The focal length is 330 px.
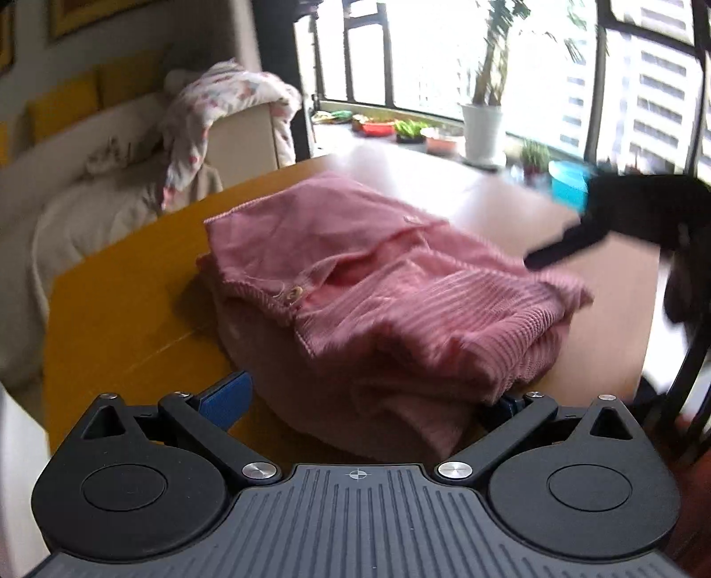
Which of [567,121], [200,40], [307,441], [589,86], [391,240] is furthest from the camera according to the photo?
[567,121]

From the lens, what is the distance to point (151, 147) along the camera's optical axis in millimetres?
1064

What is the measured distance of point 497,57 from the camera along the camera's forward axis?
4.873 ft

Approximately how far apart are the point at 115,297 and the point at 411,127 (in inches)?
104.82

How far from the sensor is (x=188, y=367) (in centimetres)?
20.5

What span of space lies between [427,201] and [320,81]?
401.5 centimetres

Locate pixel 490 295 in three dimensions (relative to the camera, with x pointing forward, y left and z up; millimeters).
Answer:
(156, -66, -1)

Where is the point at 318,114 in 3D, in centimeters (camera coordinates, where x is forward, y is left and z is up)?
(347.6, 43.6, 208.5)

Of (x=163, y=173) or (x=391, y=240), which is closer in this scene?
(x=391, y=240)

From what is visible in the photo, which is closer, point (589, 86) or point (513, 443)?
point (513, 443)

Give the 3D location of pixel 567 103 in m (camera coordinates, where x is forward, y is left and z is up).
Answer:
(1.517, -1.315, 1.184)

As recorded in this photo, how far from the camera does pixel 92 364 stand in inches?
8.10

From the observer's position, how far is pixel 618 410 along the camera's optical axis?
0.067m

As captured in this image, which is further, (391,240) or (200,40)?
(200,40)

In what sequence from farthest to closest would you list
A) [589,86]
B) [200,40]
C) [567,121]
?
[567,121] → [589,86] → [200,40]

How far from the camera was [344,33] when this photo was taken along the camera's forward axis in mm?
2726

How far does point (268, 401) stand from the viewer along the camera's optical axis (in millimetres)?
173

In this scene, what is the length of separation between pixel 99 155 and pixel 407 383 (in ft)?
4.683

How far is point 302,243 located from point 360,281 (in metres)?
0.056

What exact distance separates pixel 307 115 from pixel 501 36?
50.01 inches

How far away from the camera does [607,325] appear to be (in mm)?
209

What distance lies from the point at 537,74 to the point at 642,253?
200.1 cm

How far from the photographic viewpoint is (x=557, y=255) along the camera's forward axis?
17.4cm
